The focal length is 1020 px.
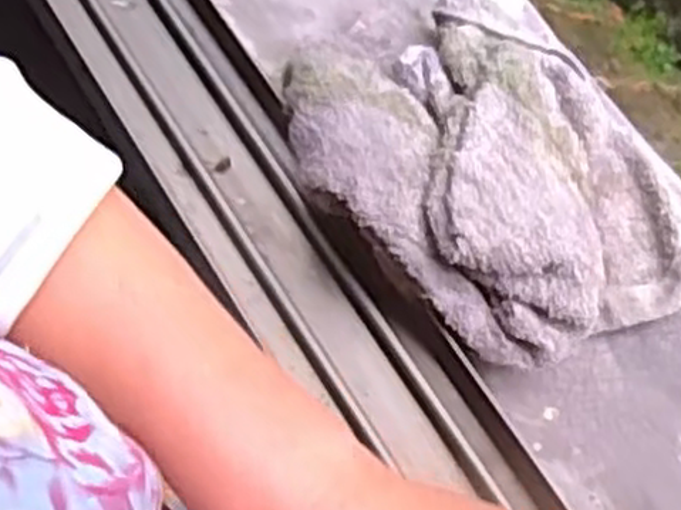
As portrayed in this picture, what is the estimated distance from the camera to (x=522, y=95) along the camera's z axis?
0.437m

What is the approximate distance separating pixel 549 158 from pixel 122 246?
7.18 inches

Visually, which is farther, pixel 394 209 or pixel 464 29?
pixel 464 29

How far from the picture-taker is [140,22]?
0.517 meters

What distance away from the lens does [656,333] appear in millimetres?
440

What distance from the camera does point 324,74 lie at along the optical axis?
0.436m

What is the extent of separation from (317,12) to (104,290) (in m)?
0.252

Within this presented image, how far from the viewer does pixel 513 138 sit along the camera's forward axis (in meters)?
0.424

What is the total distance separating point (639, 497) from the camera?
407 millimetres

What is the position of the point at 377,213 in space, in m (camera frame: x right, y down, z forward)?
(0.015, -0.016, 0.401)

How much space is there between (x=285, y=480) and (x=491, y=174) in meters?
0.164

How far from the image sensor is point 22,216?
320mm

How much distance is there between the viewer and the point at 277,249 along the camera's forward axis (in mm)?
462

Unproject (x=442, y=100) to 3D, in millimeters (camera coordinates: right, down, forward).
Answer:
(45, -67, 449)

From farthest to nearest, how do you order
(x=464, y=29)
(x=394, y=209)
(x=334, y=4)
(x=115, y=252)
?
(x=334, y=4), (x=464, y=29), (x=394, y=209), (x=115, y=252)

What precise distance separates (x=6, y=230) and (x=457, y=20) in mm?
248

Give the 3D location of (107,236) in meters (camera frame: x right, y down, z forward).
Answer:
(-0.076, -0.006, 0.341)

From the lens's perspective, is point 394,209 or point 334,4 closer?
point 394,209

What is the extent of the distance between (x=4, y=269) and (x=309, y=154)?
14.3 cm

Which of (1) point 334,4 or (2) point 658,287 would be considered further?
(1) point 334,4

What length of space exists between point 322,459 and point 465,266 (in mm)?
104

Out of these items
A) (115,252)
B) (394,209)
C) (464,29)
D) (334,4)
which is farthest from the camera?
(334,4)

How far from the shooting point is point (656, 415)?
42.2cm
